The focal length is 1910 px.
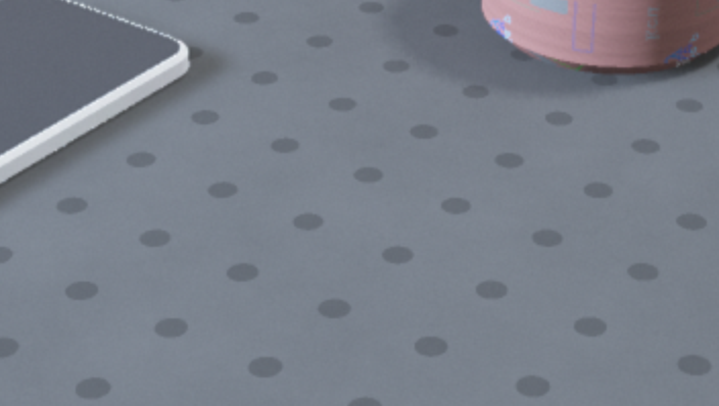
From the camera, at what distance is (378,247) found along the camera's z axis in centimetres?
52.0

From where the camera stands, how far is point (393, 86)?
0.60 m

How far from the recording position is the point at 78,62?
593 mm

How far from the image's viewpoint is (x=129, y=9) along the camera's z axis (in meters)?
0.64
